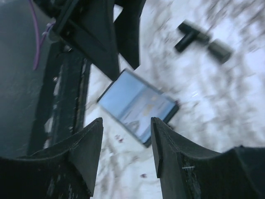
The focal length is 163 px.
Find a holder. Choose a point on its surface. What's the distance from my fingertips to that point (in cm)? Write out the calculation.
Where the fingertips would meet: pixel (127, 122), depth ≈ 14.9 cm
Holder: pixel (136, 105), depth ≈ 32.9 cm
Forward = object depth - fingertip depth = 32.9 - 14.9 = 18.0 cm
Right of the fingertips ≈ 1.2 cm
Down from the fingertips ≈ -0.9 cm
Straight-line distance = √(forward² + right² + down²) = √(18.0² + 1.2² + (-0.9)²) = 18.1 cm
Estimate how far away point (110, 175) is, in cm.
31.0
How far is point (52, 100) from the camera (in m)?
0.424
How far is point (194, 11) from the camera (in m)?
0.376
